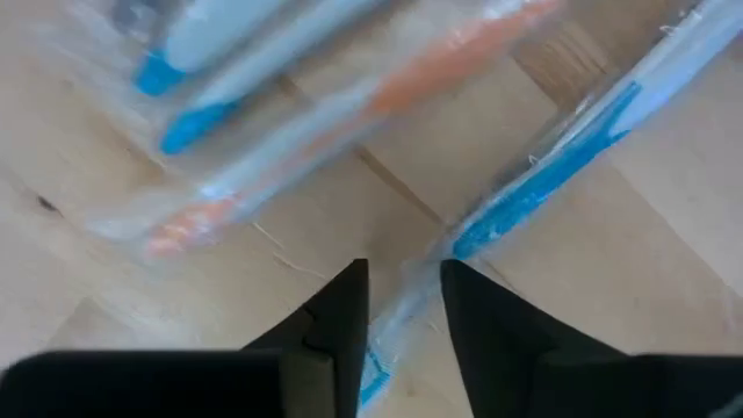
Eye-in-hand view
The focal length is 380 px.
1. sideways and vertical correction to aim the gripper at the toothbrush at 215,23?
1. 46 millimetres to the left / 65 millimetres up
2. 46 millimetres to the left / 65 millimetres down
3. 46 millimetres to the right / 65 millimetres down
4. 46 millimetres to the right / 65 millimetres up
1
